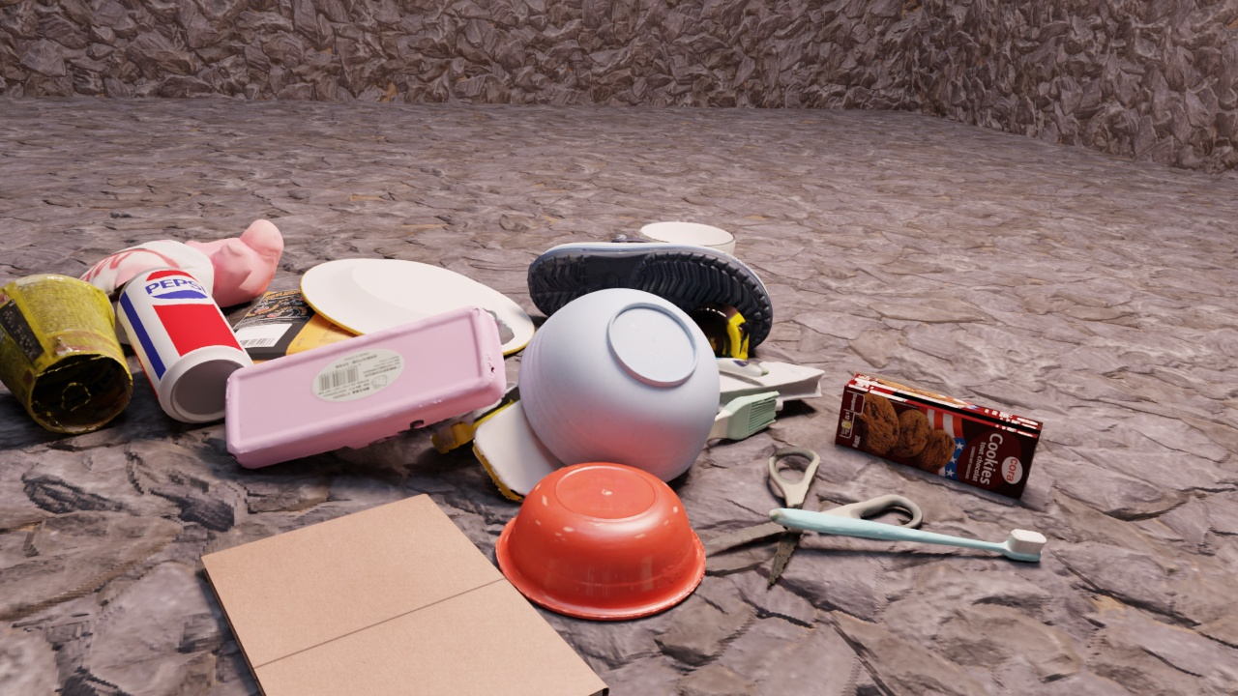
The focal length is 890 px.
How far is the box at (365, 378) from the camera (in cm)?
66.1
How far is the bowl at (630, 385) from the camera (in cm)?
62.4
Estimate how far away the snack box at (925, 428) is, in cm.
68.3
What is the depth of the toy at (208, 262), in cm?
84.1
